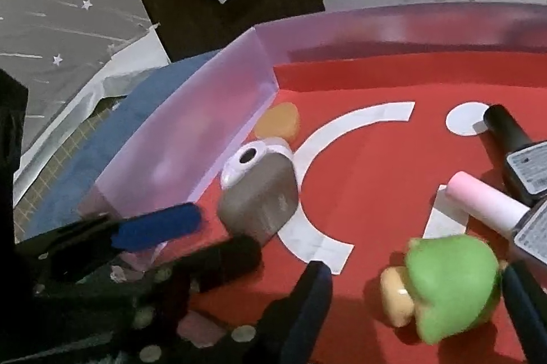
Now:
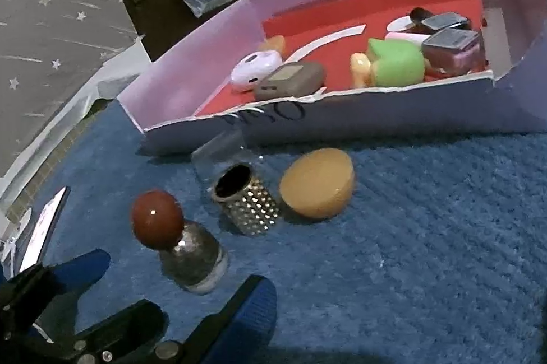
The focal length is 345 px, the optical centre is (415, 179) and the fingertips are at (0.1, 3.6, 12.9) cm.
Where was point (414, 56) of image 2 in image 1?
[488, 279]
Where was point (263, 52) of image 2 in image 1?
[266, 146]
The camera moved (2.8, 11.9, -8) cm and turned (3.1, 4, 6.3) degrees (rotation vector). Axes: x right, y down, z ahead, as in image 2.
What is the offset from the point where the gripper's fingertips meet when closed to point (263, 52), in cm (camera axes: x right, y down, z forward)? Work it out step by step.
Same point in image 1: (266, 146)
Lens distortion: too large to triangulate
Depth ≈ 28.0 cm
Right of the camera ≈ -14.0 cm
Down from the camera ≈ -11.7 cm
From the fingertips = (right, down, depth) − fingertips = (-14.0, -11.7, 28.0) − (0.1, 3.6, 12.9) = (-14.1, -15.3, 15.1) cm
Between the fingers? no
